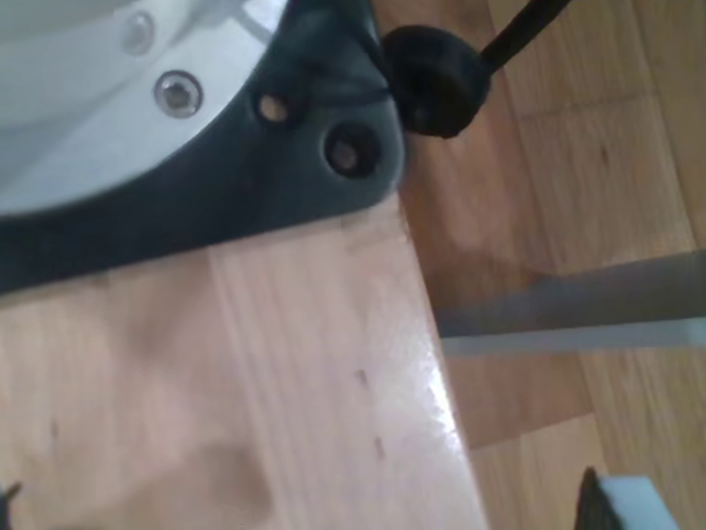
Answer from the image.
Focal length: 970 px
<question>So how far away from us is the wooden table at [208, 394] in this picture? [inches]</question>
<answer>7.2 in</answer>
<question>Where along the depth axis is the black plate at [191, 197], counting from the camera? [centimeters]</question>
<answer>16.9 cm</answer>
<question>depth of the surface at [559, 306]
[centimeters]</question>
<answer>67.4 cm</answer>
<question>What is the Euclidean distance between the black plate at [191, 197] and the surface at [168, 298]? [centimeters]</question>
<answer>2.3 cm</answer>
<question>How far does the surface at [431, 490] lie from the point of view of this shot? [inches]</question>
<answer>7.7 in</answer>
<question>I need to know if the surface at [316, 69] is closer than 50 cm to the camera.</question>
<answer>yes</answer>
